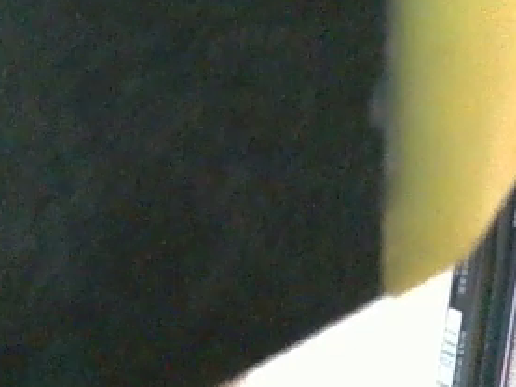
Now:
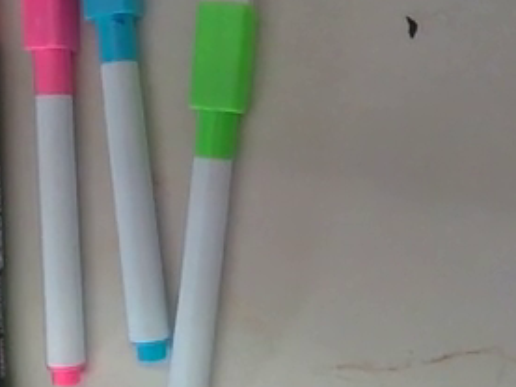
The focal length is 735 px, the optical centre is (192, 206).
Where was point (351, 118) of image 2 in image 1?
out of view
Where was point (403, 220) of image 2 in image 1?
out of view
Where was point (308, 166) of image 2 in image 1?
out of view
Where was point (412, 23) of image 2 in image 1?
out of view
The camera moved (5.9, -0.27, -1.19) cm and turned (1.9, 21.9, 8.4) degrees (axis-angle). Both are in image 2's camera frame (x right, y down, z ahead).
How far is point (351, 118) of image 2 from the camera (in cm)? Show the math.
Same point in image 1: out of view, so can't triangulate
Depth ≈ 16.7 cm
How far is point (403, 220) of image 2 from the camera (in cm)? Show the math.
Same point in image 1: out of view, so can't triangulate
Depth ≈ 16.6 cm
